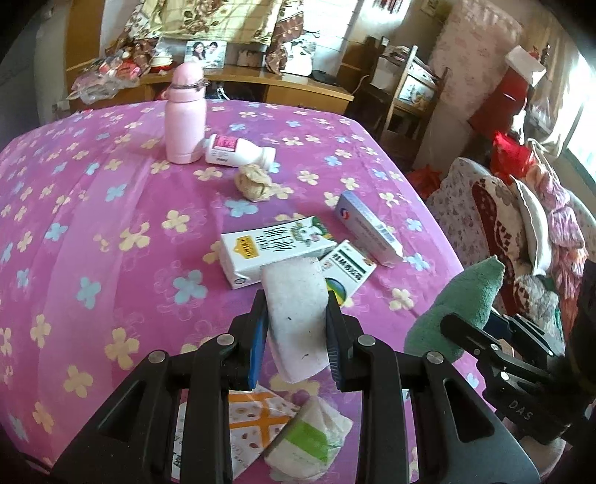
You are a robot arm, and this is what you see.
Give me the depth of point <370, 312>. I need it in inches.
9.9
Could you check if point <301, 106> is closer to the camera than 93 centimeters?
no
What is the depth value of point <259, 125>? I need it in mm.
487
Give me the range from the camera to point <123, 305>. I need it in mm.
181
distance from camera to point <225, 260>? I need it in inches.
8.7
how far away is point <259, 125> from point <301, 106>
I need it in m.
0.939
